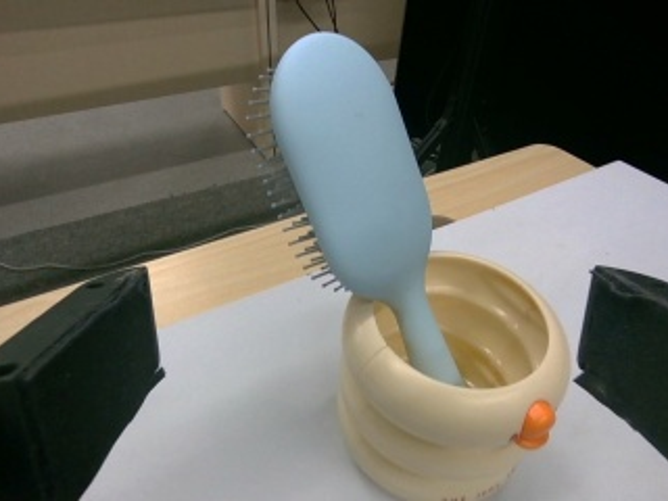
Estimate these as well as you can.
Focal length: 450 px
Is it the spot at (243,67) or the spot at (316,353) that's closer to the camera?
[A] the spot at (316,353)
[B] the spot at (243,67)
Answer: [A]
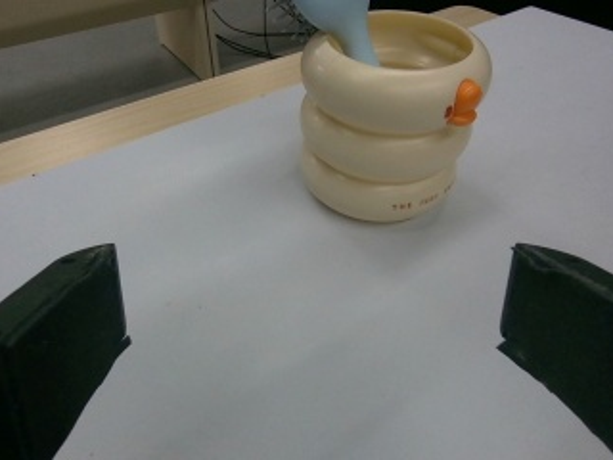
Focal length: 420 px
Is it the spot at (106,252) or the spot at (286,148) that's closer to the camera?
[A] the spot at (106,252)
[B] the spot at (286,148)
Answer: [A]
